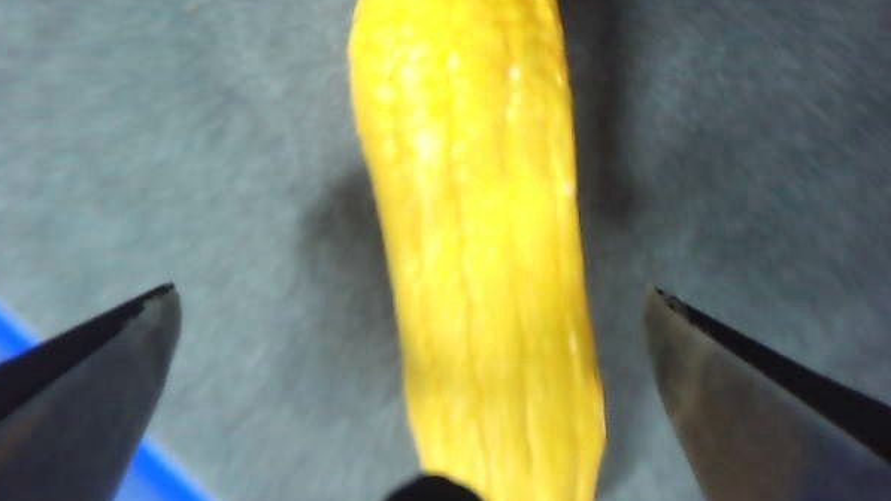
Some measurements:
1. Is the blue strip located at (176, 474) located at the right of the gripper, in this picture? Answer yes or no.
No.
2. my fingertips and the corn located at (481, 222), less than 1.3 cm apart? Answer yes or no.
No.
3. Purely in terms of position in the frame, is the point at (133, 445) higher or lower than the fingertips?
Lower.
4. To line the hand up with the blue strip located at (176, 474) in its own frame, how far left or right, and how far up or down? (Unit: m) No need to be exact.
left by 0.07, then down by 0.07
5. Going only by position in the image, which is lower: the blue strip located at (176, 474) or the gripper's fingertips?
The blue strip located at (176, 474).
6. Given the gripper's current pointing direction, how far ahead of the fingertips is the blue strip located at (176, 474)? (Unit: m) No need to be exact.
0.03
